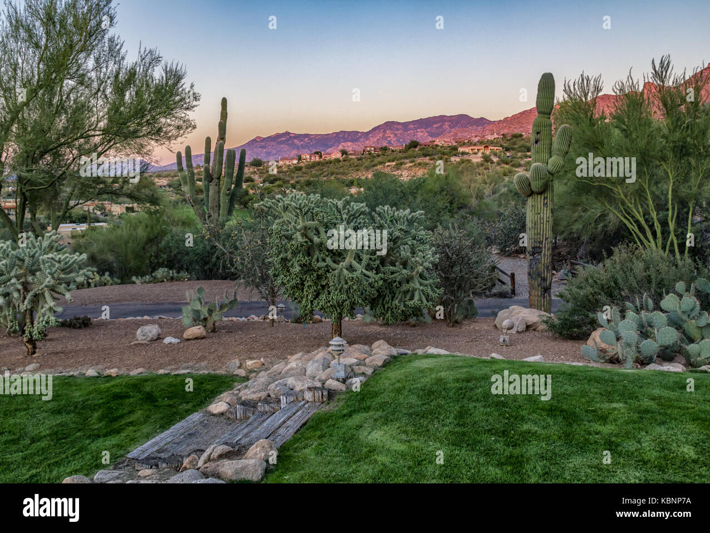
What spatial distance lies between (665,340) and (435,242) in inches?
175

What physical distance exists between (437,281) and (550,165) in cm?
407

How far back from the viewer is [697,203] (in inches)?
650

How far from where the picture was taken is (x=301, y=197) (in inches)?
312

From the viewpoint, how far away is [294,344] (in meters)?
8.91

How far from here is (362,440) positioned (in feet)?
15.0

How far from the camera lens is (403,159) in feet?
173

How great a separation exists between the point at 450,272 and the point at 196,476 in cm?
724

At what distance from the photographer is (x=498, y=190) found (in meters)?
36.6

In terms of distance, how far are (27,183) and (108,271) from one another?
633cm

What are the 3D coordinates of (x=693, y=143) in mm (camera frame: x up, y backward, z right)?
(3105, -13328, 8562)

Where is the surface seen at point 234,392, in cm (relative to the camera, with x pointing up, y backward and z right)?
(-155, -652, -148)

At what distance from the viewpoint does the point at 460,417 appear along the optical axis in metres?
4.78

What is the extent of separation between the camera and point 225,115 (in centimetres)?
2315

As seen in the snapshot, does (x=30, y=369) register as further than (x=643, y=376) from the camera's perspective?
Yes

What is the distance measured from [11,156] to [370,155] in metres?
44.1

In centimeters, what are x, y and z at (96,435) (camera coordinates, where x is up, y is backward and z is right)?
(-179, -559, -273)

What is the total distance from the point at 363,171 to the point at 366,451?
1864 inches

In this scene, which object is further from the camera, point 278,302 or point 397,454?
point 278,302

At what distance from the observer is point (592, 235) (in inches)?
798

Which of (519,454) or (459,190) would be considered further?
(459,190)
